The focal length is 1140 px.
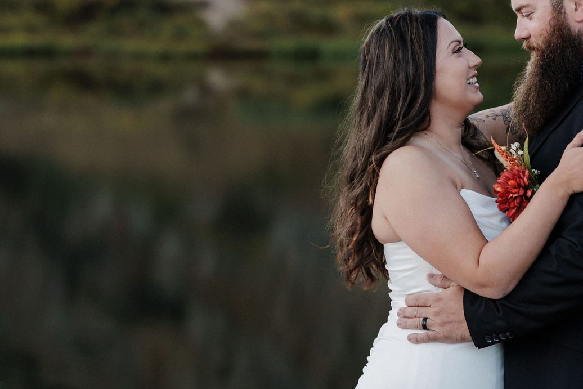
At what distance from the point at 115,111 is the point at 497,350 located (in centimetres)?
1122

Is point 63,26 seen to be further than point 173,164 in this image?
Yes

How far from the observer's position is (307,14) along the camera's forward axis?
70.7 ft

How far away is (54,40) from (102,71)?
9.28ft

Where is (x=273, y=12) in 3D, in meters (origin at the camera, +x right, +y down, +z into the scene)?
(-0.33, -3.43, 21.42)

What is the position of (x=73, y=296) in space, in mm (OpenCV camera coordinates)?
(-1346, 631, 7073)

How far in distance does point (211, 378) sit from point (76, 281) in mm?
1970

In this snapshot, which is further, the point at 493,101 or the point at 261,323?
the point at 493,101

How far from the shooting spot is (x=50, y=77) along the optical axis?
16.5m

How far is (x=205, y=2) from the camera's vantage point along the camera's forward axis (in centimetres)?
2149

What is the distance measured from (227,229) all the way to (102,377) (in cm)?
297

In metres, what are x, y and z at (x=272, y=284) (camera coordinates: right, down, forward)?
(-0.12, 0.57, 7.27)

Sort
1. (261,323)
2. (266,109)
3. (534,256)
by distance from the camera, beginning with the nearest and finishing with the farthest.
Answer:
(534,256)
(261,323)
(266,109)

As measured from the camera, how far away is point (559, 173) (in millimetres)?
2181

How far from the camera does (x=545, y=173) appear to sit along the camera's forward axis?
239cm

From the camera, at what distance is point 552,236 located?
2.28 metres

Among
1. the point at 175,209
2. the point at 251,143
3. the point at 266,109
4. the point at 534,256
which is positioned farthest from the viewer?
the point at 266,109

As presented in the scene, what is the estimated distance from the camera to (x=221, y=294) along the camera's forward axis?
7077 millimetres

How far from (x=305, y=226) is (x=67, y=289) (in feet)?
6.90

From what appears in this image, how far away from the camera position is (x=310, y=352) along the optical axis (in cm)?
599

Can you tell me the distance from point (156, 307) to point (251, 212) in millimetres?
2326

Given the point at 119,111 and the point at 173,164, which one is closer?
the point at 173,164

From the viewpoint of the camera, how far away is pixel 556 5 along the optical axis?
7.52 feet
